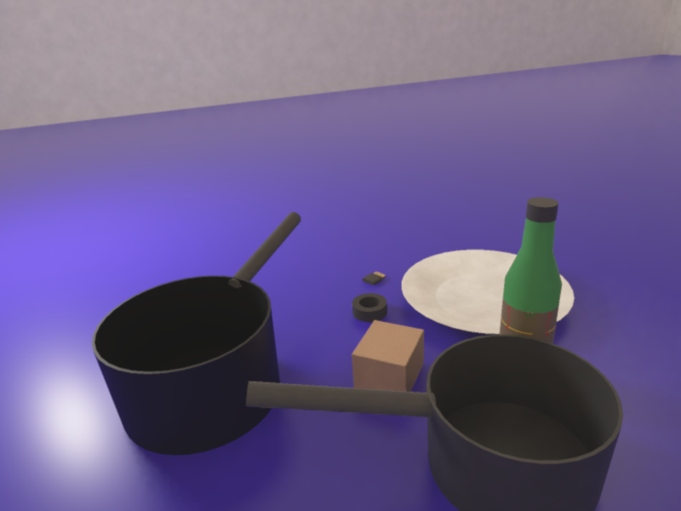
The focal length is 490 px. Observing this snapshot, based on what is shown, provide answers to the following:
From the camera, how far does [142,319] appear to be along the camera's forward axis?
0.633 meters

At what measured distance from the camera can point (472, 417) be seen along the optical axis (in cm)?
54.6

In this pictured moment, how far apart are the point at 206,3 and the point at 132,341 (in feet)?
8.082

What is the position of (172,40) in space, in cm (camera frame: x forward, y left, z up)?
(259.2, 89.4, 114.3)

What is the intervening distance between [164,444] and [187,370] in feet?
0.355

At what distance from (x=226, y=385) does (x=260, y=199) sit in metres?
0.815

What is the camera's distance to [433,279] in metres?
0.819

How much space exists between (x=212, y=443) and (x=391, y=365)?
21.5 centimetres

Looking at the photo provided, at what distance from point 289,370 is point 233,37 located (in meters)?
2.496

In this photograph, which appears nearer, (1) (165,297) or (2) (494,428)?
(2) (494,428)

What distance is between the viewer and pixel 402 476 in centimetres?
48.8

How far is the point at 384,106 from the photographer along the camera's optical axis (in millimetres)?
2386

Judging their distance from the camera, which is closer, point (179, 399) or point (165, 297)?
point (179, 399)

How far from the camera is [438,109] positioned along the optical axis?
7.327ft

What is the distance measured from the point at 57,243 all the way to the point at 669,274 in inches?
47.76

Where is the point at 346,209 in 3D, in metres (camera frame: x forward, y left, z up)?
(1.162, -0.013, 0.109)

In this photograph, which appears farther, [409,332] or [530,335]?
[409,332]

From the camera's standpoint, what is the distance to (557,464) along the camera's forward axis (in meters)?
0.378

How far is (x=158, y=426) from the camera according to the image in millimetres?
511

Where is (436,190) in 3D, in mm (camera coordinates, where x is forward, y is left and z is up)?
(1245, -245, 166)

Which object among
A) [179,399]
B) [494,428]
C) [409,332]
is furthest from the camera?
[409,332]

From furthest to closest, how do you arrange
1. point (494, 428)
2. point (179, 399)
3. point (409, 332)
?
point (409, 332) → point (494, 428) → point (179, 399)

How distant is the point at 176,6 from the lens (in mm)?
2536
